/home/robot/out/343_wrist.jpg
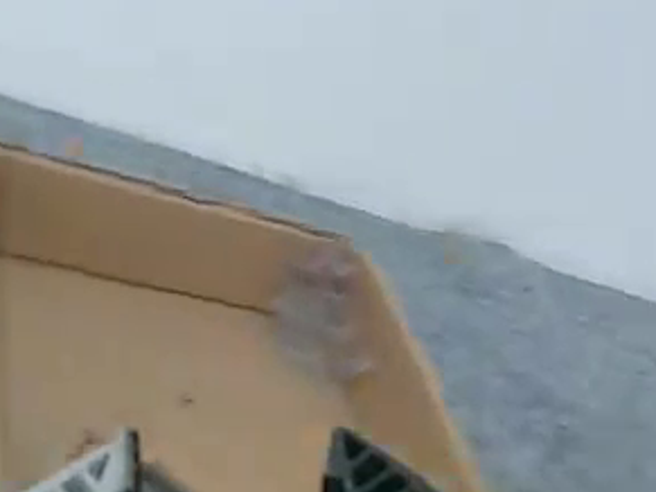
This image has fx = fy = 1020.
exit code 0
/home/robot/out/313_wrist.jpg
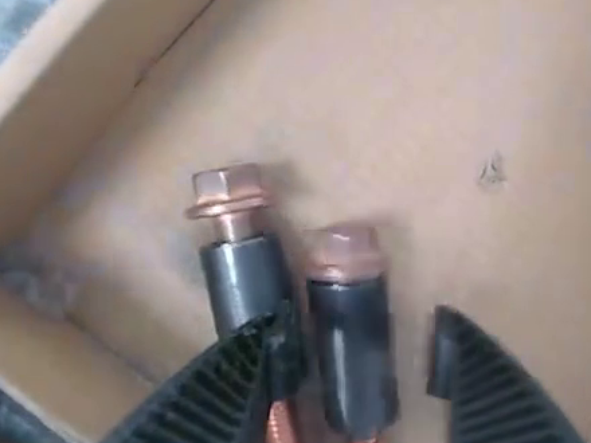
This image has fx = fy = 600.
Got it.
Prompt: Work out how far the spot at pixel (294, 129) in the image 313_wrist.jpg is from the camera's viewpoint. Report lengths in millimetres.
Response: about 145 mm

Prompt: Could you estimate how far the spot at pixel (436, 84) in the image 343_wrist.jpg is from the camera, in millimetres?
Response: about 530 mm

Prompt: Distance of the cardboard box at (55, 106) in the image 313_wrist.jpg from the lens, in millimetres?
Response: about 115 mm

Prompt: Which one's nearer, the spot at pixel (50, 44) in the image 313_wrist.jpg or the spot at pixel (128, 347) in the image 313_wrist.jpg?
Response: the spot at pixel (50, 44) in the image 313_wrist.jpg

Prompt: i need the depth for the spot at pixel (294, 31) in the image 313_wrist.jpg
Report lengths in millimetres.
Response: about 145 mm

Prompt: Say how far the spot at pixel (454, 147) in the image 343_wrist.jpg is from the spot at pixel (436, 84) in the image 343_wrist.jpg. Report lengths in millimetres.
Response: about 41 mm

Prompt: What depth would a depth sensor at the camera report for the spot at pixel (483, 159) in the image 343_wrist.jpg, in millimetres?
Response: about 563 mm

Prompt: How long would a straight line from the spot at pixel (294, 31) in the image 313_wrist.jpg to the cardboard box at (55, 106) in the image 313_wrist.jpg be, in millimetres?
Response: about 58 mm

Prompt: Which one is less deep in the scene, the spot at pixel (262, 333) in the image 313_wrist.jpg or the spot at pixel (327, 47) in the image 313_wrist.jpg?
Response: the spot at pixel (262, 333) in the image 313_wrist.jpg

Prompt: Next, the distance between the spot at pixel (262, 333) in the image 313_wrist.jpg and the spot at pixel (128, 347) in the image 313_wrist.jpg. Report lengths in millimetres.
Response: about 41 mm

